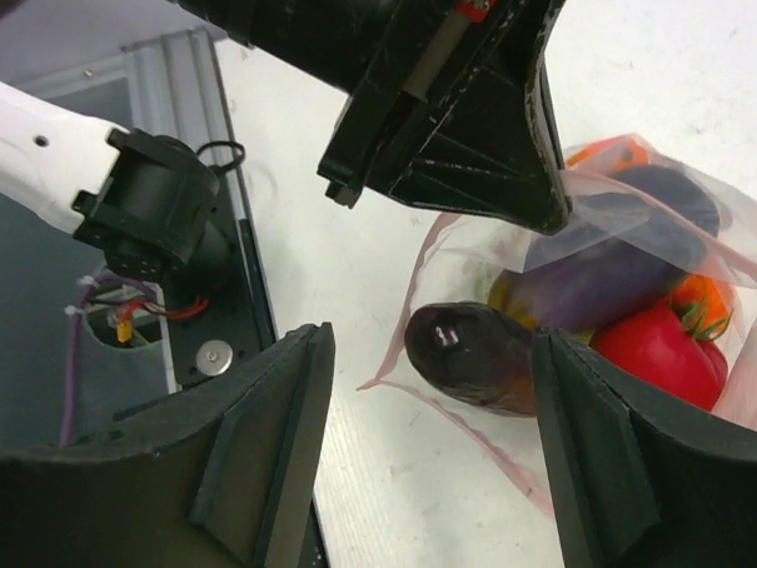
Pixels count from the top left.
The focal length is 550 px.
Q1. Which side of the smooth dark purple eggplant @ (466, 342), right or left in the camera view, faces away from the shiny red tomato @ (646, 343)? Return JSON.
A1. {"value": "left"}

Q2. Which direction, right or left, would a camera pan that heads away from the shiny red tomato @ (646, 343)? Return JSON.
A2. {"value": "left"}

